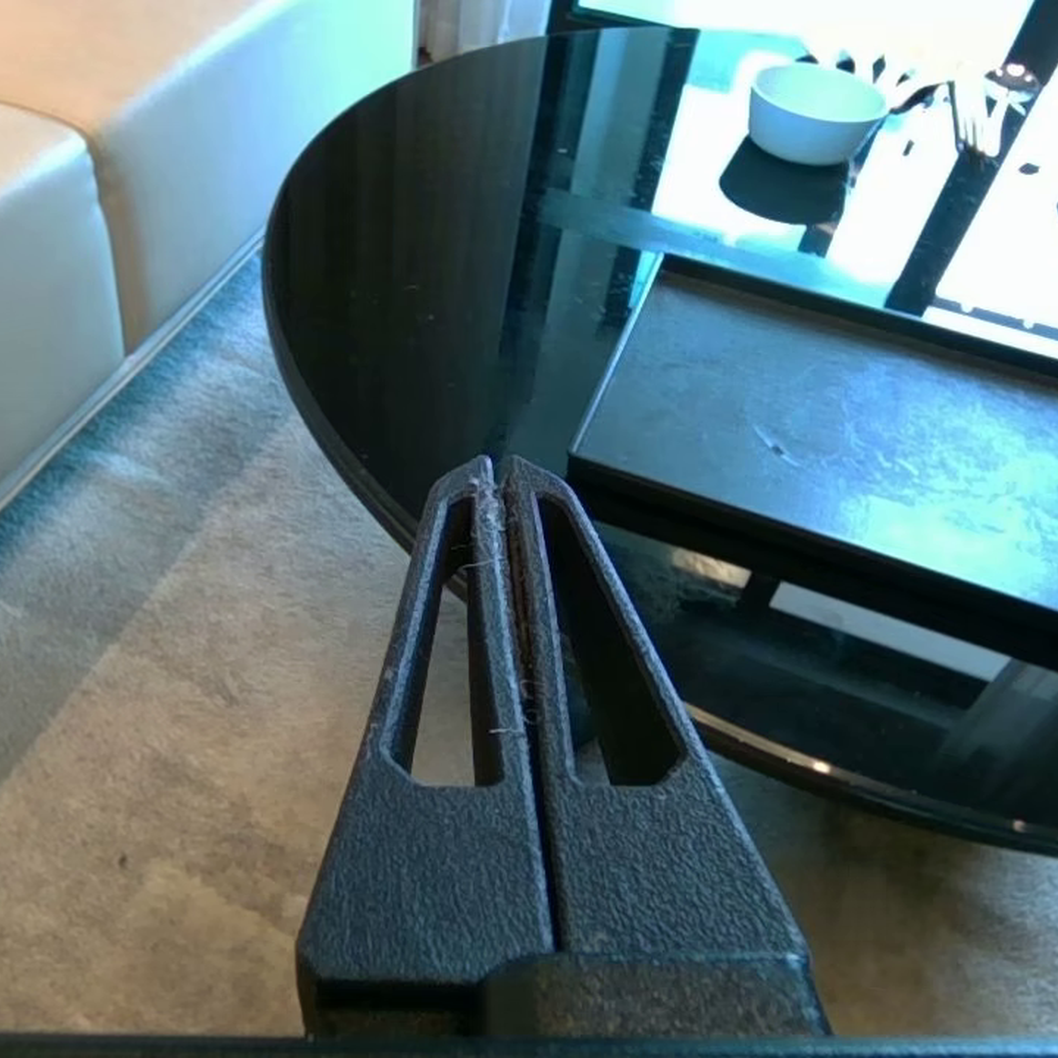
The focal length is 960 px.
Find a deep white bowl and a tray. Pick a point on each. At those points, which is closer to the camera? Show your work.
Deep white bowl: at (817, 108), depth ≈ 86.8 cm
Tray: at (941, 475), depth ≈ 54.8 cm
Comparison: 54.8 < 86.8
Answer: tray
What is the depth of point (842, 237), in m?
0.750
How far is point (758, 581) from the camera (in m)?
0.491
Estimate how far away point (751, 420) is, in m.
0.570
